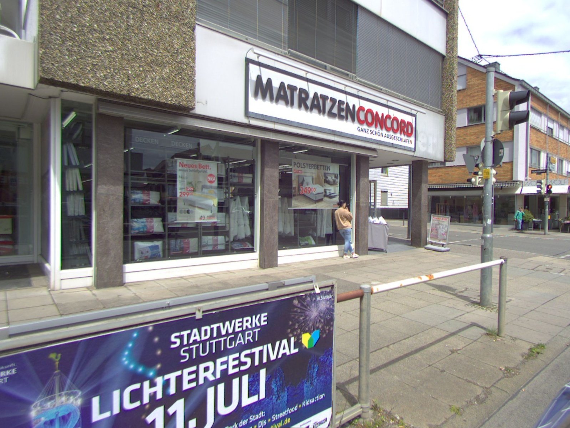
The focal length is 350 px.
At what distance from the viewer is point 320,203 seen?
9219mm

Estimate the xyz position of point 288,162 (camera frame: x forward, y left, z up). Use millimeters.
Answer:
(9566, -103, 1339)

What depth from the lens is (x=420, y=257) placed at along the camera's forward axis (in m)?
9.72

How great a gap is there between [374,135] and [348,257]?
323 cm

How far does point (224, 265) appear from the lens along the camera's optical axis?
736 centimetres

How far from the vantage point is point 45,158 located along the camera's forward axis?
16.4 m

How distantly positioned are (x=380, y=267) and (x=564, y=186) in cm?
2101

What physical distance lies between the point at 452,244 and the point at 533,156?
58.4ft

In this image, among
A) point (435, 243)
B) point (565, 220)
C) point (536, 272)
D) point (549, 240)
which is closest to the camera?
point (536, 272)

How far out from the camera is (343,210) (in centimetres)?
920

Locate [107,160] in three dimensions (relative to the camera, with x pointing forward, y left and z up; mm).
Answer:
(5706, 2842, 825)

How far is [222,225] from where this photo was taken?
8138mm

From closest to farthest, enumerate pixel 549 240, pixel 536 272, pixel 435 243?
1. pixel 536 272
2. pixel 435 243
3. pixel 549 240

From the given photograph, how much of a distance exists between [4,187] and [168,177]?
16.6 feet

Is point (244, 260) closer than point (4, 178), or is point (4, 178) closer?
point (244, 260)

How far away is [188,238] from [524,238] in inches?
653

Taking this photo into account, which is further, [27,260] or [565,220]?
[565,220]

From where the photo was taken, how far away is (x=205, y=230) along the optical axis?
7.95 meters

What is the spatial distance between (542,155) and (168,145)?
29.7 meters

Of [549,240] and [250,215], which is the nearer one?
[250,215]

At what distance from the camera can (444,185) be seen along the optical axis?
27.3m

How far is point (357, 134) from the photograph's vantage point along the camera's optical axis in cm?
898

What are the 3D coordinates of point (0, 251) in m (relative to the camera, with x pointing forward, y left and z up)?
(7.22, 5.69, -0.72)
